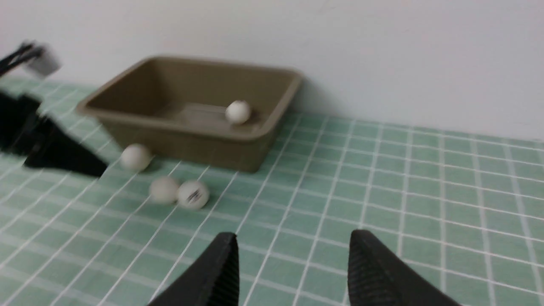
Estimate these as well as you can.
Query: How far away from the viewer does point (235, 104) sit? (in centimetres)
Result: about 67.0 centimetres
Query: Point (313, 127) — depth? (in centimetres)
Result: about 67.7 centimetres
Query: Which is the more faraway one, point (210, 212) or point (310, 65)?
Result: point (310, 65)
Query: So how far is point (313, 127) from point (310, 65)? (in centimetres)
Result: about 10.6 centimetres
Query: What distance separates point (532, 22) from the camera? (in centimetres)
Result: about 52.4 centimetres
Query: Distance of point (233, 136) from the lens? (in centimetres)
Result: about 50.4 centimetres
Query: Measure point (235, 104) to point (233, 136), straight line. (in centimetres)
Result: about 17.9 centimetres
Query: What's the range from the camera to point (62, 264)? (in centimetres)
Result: about 44.9 centimetres
